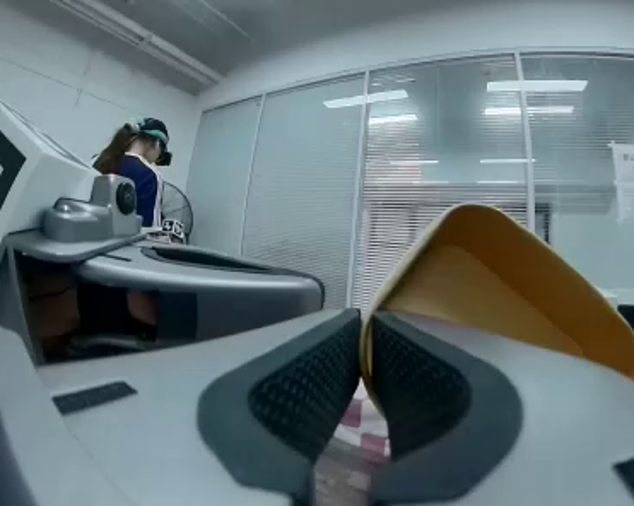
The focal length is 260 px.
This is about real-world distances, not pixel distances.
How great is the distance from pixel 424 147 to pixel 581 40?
1329 millimetres

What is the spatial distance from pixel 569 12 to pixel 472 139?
4.048 feet

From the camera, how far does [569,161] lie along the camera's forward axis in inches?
36.30

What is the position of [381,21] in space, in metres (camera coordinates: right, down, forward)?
(0.445, -1.817, 1.467)

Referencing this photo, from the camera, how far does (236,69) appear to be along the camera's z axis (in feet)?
8.006

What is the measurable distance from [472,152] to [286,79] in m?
1.774

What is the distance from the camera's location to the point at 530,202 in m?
1.075

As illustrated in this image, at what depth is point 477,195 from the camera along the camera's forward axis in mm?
1253

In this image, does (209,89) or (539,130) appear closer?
(539,130)

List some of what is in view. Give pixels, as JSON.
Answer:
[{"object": "container", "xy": [525, 291]}]

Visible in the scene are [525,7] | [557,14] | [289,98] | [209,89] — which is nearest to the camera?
[557,14]

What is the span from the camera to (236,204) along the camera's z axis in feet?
7.775

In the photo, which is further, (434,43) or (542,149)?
(434,43)

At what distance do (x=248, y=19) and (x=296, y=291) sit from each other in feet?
11.324

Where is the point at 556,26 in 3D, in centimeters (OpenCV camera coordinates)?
(149.7, -137.8, 76.6)

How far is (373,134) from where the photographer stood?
1.589 m

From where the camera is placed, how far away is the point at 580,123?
2.770 feet

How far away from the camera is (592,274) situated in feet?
3.045
